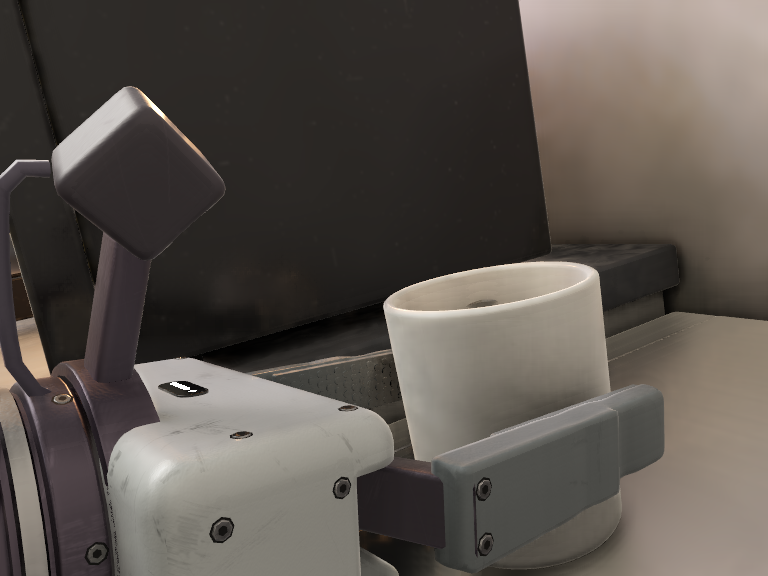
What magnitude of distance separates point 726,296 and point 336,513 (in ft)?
1.466

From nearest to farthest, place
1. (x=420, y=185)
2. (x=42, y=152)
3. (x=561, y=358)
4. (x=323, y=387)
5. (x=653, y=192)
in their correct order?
(x=561, y=358) → (x=323, y=387) → (x=42, y=152) → (x=420, y=185) → (x=653, y=192)

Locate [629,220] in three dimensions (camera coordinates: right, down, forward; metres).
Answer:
(0.215, -0.059, 0.527)

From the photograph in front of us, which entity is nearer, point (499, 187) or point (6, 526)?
point (6, 526)

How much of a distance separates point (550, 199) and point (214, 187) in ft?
1.724

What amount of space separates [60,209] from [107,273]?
218 millimetres

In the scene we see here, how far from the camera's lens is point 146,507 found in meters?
0.098

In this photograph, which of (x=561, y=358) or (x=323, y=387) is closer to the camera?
(x=561, y=358)

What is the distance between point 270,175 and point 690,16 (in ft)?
1.079

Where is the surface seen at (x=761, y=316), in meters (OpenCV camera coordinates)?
(0.280, 0.021, 0.445)

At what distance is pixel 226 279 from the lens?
35.1 cm

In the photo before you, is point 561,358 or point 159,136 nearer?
point 159,136

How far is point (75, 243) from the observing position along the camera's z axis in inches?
12.35

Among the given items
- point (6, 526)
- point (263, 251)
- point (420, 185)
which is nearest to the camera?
point (6, 526)

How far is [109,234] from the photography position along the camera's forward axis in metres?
0.118

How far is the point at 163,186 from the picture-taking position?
11.7 cm

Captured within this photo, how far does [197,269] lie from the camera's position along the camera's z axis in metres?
0.343

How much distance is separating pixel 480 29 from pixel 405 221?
150mm

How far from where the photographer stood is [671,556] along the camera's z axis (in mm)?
203

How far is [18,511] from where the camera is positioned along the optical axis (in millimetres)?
106

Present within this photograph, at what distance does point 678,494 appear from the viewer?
0.778ft

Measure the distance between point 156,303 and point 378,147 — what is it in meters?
0.170

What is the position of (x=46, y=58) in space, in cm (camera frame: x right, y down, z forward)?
(-16.9, -11.5, 30.1)
